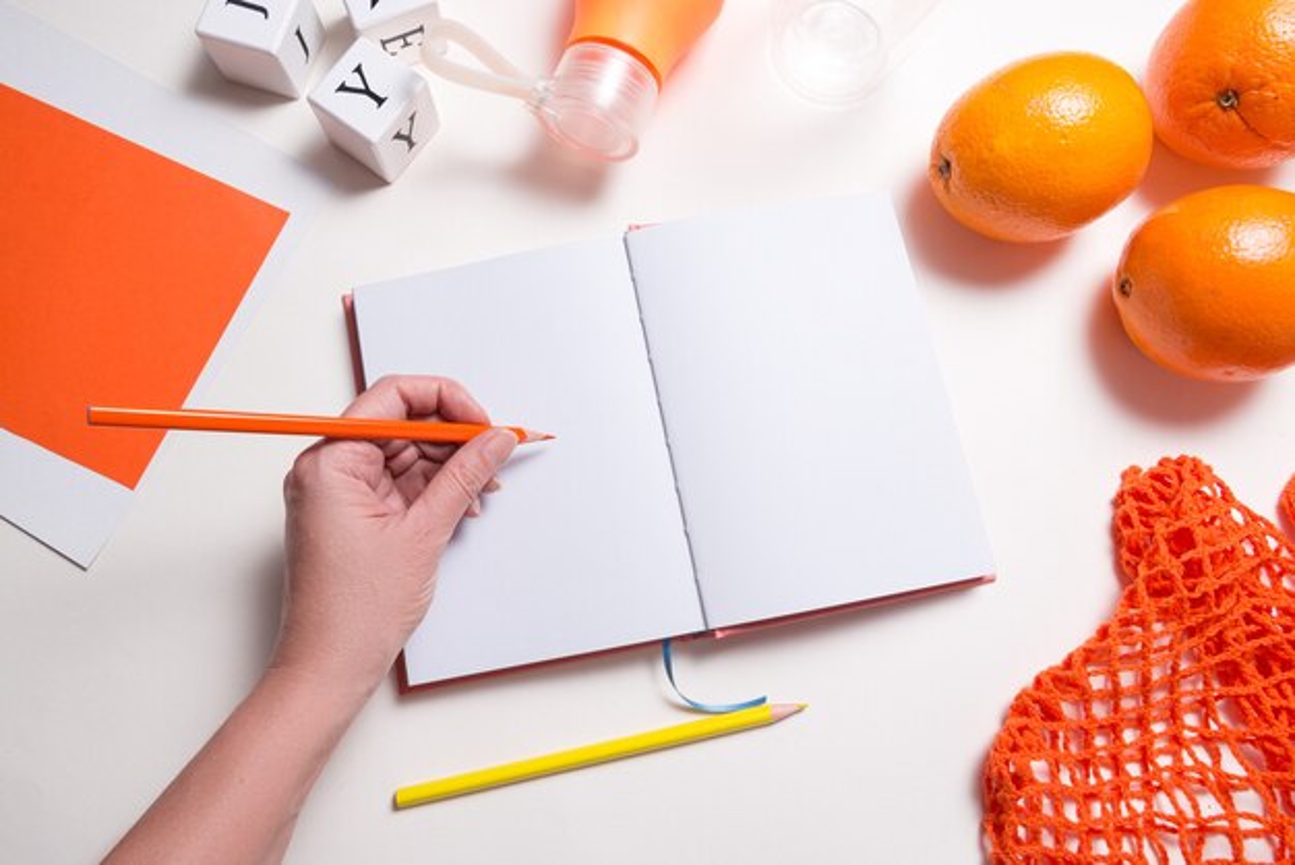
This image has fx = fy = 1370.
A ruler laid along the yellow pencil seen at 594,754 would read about 17.0 centimetres.
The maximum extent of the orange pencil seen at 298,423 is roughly 17.5 centimetres.
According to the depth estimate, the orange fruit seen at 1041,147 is 54.4 centimetres from the camera.
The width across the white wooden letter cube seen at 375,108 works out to 4.7 centimetres.
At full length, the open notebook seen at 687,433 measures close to 24.2 centimetres.
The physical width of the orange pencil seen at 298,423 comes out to 0.6 centimetres.
